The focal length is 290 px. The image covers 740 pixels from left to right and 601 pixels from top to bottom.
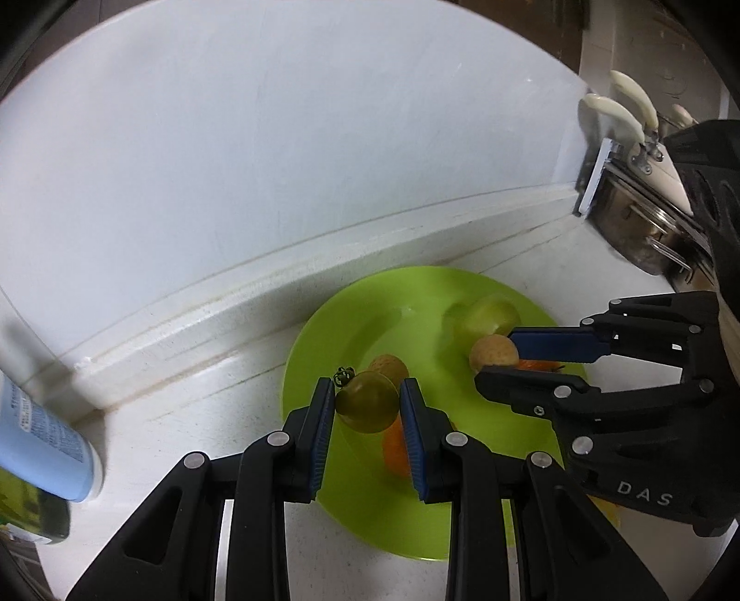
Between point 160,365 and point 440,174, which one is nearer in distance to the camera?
point 160,365

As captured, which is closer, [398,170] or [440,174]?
[398,170]

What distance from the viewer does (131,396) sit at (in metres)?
0.164

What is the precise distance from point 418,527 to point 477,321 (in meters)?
0.126

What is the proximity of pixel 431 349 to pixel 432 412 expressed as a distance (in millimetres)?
112

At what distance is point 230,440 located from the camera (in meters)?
0.158

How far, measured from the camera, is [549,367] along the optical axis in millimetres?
146

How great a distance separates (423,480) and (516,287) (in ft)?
0.804

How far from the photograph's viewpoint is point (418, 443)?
0.078 metres

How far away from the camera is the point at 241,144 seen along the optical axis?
0.124 metres

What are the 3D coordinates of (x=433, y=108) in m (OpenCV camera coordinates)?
(0.048, -0.151, 0.165)

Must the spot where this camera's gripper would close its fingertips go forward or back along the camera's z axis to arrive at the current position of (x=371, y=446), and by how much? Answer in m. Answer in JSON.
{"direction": "forward", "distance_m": 0.022}

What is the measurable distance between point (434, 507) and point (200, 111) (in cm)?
24.1

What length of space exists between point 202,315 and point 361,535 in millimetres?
166

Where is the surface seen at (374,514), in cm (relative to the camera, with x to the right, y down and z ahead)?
(0.4, 10.2, 11.9)

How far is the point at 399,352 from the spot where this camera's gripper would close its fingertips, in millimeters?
73

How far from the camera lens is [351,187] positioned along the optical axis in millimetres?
183

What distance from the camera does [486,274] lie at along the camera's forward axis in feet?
0.883

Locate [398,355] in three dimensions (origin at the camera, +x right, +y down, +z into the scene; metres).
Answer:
(0.022, 0.029, 0.198)

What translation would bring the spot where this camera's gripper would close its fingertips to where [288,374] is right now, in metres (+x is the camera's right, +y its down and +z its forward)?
(-0.049, 0.003, 0.038)

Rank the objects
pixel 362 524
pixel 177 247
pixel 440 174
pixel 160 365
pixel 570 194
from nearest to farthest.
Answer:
pixel 362 524, pixel 177 247, pixel 160 365, pixel 440 174, pixel 570 194

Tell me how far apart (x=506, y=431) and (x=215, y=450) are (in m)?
0.191

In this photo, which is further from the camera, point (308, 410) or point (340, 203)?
point (340, 203)

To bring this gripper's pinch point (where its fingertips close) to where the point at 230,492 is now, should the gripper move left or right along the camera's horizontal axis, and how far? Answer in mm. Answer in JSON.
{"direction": "left", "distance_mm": 38}

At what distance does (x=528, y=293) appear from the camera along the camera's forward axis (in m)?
0.253

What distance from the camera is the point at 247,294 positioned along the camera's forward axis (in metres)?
0.184

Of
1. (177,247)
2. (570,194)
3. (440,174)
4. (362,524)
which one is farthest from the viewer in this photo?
(570,194)
